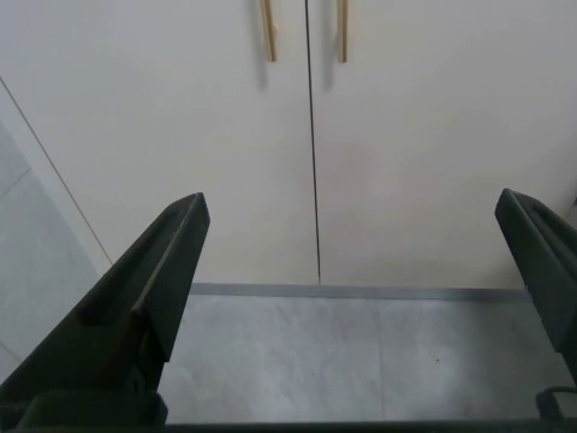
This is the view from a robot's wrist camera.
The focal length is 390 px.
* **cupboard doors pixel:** x=303, y=120
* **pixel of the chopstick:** Not in view.
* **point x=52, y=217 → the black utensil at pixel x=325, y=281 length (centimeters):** Not in the image.
